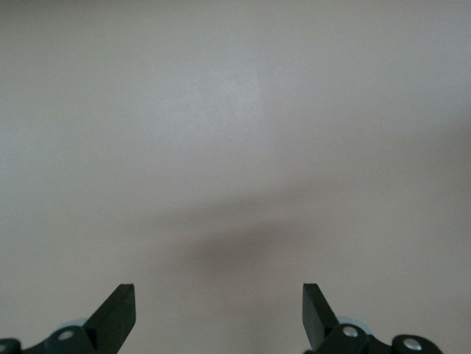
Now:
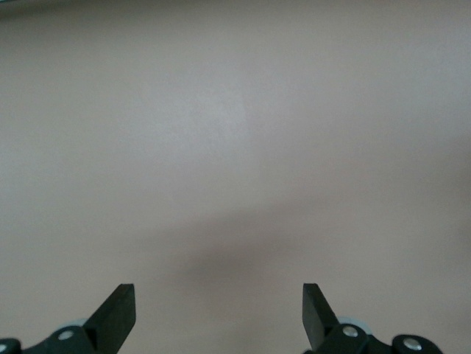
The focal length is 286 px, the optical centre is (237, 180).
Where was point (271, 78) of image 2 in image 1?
[290, 50]
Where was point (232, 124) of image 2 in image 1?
[245, 101]
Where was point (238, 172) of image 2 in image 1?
[251, 155]
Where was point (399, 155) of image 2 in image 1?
[432, 139]
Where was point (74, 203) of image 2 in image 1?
[74, 188]
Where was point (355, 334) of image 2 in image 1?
on the gripper
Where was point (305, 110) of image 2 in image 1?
[327, 86]
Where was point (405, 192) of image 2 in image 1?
[436, 179]
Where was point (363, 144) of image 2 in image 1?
[391, 125]
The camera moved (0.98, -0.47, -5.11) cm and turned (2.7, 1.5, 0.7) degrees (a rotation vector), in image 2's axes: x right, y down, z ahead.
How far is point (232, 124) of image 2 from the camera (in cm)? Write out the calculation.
Same point in image 1: (245, 101)
Lens distortion: small
Without the rotation = (245, 101) rotated by (-2.7, -1.5, -0.7) degrees = (237, 115)
Disparity in y = 115 - 124 = -9 px, too small to triangulate
Depth ≈ 56.5 cm
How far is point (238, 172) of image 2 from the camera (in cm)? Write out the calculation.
Same point in image 1: (251, 155)
Lens distortion: small
Without the rotation = (251, 155) rotated by (-2.7, -1.5, -0.7) degrees = (243, 168)
Disparity in x = 243 - 238 = 5 px, too small to triangulate
Depth ≈ 57.4 cm
